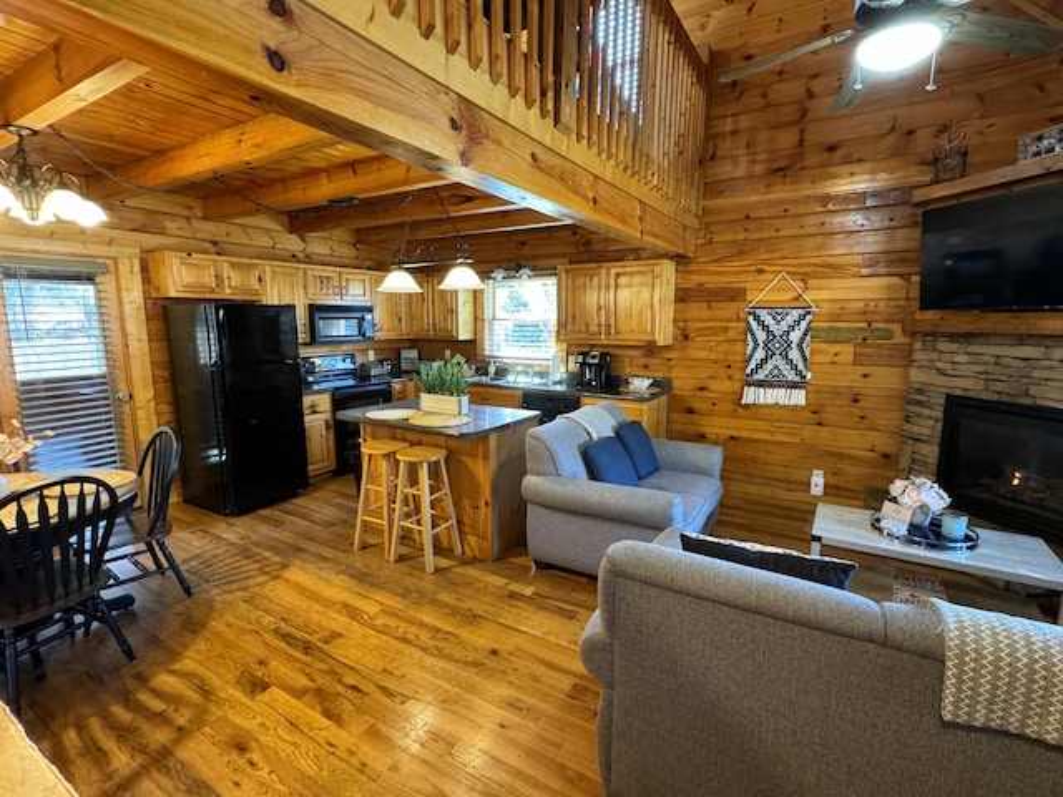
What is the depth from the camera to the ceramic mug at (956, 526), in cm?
254.5
